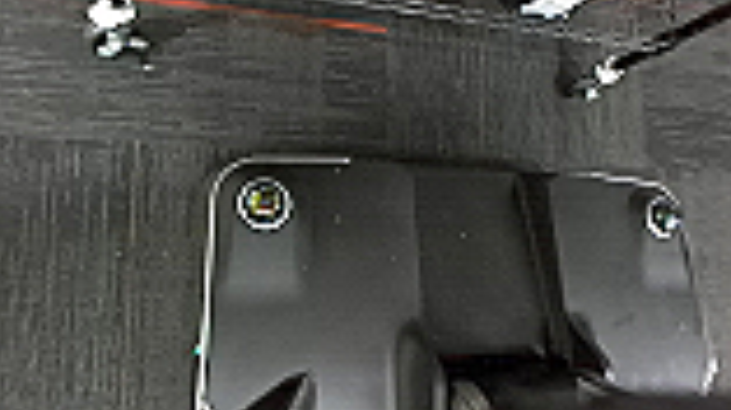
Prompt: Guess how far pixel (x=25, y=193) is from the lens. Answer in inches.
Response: I'd say 23.4 inches.

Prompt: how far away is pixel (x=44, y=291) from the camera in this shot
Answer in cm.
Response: About 58.5 centimeters from the camera.

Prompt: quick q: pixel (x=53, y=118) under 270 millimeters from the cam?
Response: No

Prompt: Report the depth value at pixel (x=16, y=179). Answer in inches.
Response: Pixel (x=16, y=179) sits about 23.4 inches away.

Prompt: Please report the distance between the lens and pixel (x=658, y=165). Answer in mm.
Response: Around 950 millimeters.

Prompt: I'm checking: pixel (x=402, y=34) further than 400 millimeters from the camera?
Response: Yes

